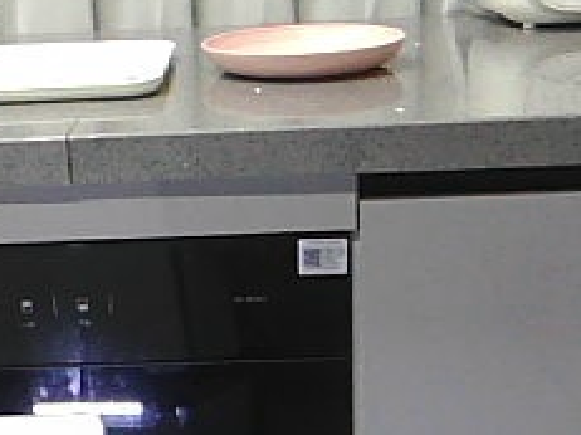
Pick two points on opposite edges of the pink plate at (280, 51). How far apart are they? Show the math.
Actual size ~ 17.8 cm
Edge pixels: (204, 51), (396, 51)
Apparent size = 396 - 204 = 192 px
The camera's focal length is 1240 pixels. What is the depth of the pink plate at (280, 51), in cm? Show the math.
Distance from the camera = focal length * actual size / apparent size = 1240 * 17.8 / 192 = 115.0 cm
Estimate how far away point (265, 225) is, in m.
1.005
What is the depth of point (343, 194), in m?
0.991
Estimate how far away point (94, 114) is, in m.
1.057
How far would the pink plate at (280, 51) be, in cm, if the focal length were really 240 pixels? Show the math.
Distance from the camera = focal length * actual size / apparent size = 240 * 17.8 / 192 = 22.2 cm
